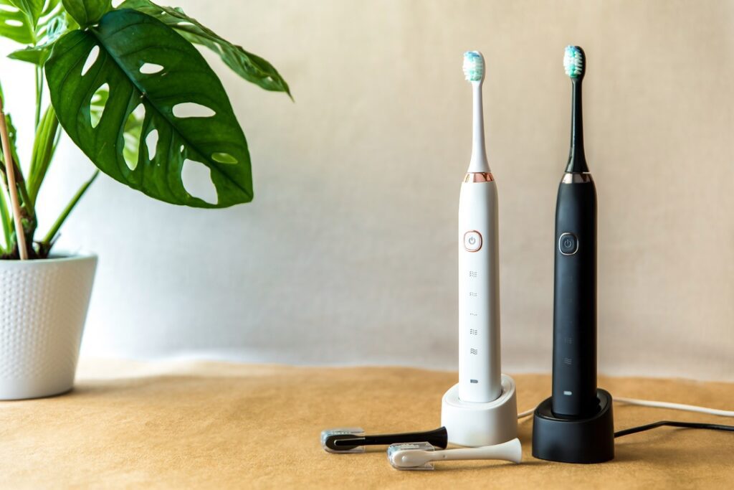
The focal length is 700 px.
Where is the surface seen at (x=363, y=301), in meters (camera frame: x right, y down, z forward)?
(-0.01, 0.09, 1.11)

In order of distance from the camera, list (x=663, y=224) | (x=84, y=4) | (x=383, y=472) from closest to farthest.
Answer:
1. (x=383, y=472)
2. (x=84, y=4)
3. (x=663, y=224)

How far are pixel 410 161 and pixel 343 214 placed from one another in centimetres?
13

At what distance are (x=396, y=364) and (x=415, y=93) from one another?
0.42 m

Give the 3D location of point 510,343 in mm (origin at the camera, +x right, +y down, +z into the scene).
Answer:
(218, 150, 1069)

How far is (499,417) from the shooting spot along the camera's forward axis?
69 cm

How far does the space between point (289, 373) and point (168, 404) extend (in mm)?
227

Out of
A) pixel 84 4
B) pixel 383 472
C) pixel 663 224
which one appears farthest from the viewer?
pixel 663 224

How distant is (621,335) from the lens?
1033 mm

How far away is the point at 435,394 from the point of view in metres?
0.95

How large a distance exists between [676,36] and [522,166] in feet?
0.90

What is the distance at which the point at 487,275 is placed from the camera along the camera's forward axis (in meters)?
0.68

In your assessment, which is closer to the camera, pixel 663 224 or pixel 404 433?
pixel 404 433

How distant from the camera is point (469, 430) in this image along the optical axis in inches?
27.3

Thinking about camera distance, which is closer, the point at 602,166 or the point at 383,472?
the point at 383,472

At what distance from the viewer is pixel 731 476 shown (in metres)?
0.63

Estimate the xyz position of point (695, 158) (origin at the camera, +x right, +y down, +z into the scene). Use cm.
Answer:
(46, -12, 99)

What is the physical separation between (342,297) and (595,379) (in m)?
0.53

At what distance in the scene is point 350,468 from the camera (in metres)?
0.67

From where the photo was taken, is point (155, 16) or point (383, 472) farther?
point (155, 16)

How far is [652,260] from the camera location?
1020 millimetres

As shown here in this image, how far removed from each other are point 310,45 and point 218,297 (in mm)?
428

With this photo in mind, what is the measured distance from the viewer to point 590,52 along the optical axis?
1.01 metres
